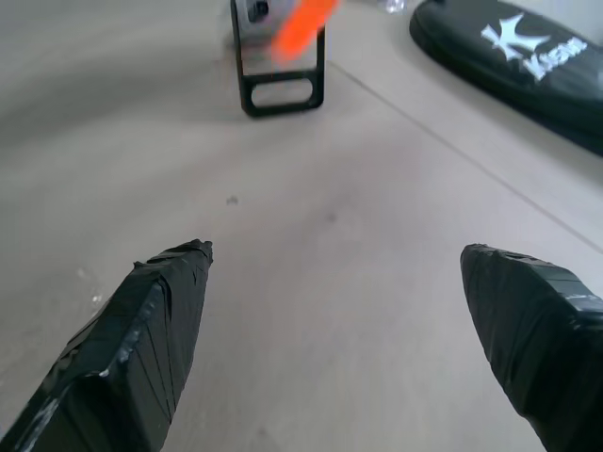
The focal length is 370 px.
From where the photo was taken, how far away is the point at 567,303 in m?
0.06

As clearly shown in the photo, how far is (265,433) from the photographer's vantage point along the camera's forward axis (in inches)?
7.12

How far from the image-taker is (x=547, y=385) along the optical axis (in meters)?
0.07

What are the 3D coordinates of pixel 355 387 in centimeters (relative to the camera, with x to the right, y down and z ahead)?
(3.2, 8.8, 20.0)

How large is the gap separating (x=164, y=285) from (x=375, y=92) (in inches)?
14.29

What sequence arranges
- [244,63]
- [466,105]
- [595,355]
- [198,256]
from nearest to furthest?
[595,355]
[198,256]
[244,63]
[466,105]

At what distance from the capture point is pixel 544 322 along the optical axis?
66 millimetres

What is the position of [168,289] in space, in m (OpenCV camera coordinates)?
(-0.025, 0.012, 0.072)

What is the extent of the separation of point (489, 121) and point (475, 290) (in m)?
0.35

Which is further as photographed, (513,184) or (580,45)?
(580,45)

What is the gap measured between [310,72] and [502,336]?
0.30 meters

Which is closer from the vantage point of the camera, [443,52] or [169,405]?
[169,405]

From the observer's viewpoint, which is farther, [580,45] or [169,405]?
[580,45]

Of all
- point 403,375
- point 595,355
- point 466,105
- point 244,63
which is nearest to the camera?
point 595,355

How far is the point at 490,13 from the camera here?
0.48m

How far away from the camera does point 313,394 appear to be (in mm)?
196

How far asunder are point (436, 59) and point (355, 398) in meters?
0.40

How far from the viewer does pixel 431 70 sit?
0.43 m

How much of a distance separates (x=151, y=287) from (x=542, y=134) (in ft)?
1.41

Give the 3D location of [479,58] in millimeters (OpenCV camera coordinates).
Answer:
(208, -191, 416)

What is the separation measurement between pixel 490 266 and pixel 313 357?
14.1 centimetres

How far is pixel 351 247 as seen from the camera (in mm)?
259

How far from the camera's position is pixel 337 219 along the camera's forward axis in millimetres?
273
